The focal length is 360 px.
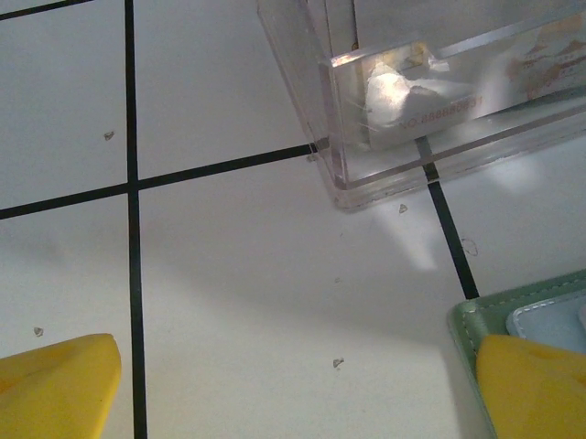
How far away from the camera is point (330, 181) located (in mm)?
117

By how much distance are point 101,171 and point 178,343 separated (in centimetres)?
6.9

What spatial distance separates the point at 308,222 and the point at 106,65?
109mm

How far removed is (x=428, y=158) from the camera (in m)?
0.112

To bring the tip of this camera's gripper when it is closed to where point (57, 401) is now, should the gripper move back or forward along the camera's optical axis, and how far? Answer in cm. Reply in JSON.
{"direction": "back", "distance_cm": 2.2}

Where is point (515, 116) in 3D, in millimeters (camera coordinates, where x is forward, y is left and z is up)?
(111, -70, 32)

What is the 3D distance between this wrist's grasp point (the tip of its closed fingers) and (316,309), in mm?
17

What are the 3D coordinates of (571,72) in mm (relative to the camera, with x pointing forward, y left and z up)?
(105, -82, 43)

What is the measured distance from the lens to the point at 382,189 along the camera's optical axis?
0.373 ft

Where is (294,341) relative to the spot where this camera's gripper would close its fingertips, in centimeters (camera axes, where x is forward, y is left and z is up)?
(1.1, 0.1, -0.1)

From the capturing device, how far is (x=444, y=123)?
4.23 inches

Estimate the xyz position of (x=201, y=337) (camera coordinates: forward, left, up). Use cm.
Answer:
(10.8, 2.7, -3.4)

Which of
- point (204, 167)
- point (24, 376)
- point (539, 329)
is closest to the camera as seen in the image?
point (24, 376)

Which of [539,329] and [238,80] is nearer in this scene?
[539,329]

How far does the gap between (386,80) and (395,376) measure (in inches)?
3.11

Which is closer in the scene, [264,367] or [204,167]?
[264,367]

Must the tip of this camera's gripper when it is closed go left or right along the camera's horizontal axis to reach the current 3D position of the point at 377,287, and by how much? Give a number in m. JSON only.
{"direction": "right", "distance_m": 0.024}

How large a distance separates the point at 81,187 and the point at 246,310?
0.251 feet

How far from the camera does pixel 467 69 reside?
0.315 ft

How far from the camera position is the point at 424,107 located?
0.330 ft

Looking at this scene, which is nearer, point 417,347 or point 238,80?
point 417,347

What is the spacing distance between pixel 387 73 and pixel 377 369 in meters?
0.079

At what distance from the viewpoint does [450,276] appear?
10.6 cm

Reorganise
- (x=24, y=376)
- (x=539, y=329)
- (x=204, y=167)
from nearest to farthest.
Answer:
(x=24, y=376) → (x=539, y=329) → (x=204, y=167)

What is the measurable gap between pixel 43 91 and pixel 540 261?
0.191 meters

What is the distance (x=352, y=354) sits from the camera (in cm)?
10.2

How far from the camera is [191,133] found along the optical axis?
0.433 ft
